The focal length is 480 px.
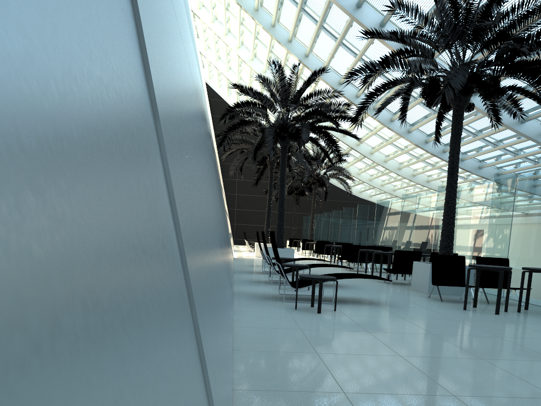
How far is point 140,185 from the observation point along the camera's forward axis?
1.29 metres

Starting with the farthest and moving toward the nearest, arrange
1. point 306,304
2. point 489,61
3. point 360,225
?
1. point 360,225
2. point 489,61
3. point 306,304

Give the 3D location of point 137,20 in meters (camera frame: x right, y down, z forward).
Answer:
(-0.48, -0.65, 1.90)

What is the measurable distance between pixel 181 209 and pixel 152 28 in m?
0.84

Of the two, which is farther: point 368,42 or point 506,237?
point 368,42

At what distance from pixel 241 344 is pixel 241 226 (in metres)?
36.3

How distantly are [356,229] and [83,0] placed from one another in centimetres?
2113

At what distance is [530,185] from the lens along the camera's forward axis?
9952 millimetres

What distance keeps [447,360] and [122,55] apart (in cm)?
406

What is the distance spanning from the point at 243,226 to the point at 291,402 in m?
37.9

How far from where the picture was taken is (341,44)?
782 inches

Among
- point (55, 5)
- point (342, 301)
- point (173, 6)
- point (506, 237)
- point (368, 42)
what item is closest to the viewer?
point (55, 5)

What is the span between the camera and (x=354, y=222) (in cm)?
2409

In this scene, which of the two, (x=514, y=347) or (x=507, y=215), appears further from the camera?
(x=507, y=215)

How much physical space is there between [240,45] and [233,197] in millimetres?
14875

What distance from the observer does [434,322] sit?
6469 millimetres

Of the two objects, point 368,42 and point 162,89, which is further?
point 368,42

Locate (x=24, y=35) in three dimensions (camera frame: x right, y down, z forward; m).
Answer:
(-0.31, -0.21, 0.66)

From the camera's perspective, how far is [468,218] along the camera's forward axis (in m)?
12.4

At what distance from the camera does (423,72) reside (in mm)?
10420

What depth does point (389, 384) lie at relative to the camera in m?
3.50

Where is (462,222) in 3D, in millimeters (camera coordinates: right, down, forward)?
(5054, 517, 12676)

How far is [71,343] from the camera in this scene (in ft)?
1.87
